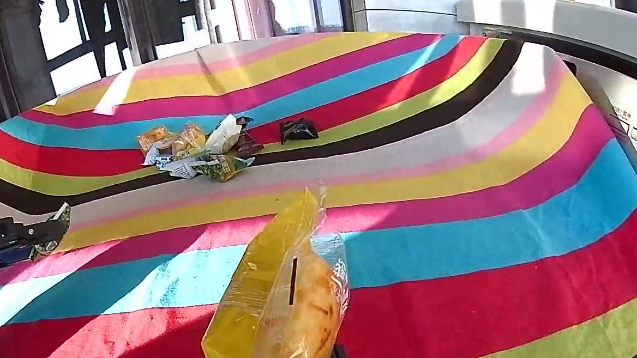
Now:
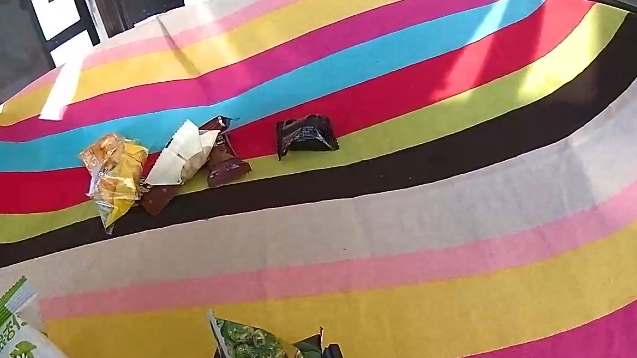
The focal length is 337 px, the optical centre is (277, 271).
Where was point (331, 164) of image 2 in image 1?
[314, 144]
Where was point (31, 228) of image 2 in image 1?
[90, 186]
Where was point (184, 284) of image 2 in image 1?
[235, 190]
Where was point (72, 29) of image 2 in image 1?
[76, 51]
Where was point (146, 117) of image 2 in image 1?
[184, 119]
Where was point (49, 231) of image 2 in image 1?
[107, 186]
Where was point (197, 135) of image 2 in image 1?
[235, 123]
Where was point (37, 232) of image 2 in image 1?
[97, 187]
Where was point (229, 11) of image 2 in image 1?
[246, 51]
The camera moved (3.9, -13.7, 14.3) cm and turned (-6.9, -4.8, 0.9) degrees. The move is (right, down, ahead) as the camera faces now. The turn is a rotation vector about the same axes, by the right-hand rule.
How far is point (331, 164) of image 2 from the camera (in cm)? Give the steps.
Match in image 1: (314, 144)
Lens distortion: too large to triangulate
Depth ≈ 25.8 cm
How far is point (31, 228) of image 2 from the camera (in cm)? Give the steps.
Match in image 1: (90, 186)
Lens distortion: too large to triangulate
Depth ≈ 32.6 cm
